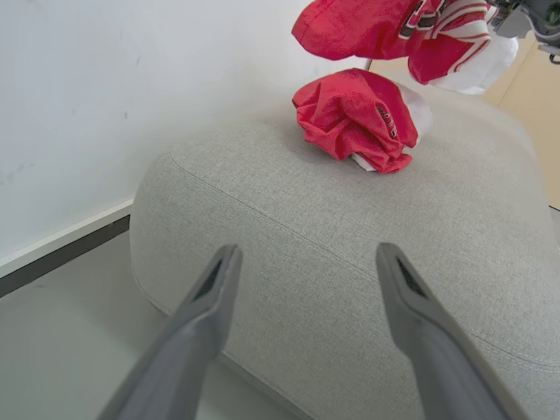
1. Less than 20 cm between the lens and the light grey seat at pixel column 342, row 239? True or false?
false
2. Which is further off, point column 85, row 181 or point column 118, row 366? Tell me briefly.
It's point column 85, row 181.
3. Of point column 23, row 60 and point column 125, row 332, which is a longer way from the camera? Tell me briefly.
That's point column 125, row 332.
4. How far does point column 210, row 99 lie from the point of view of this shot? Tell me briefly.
Around 79.1 cm.
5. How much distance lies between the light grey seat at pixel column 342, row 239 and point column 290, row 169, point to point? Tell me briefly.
Best guess: 11.3 cm.
